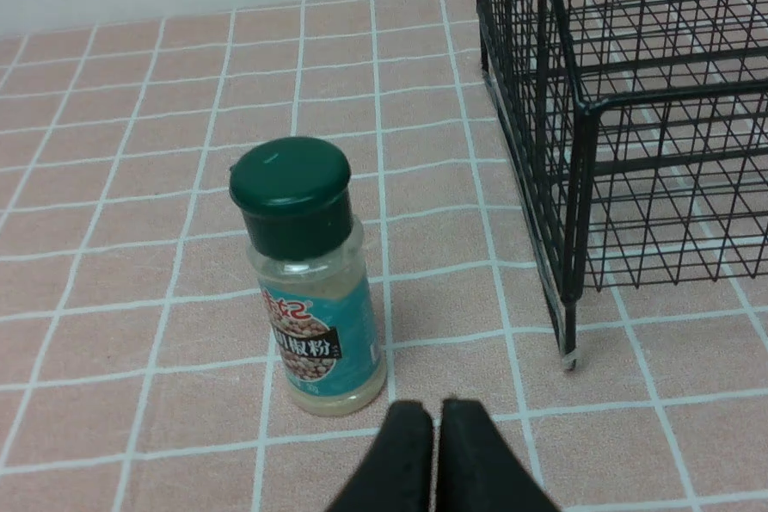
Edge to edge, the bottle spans 0.034 m.
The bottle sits 0.237 m from the camera.
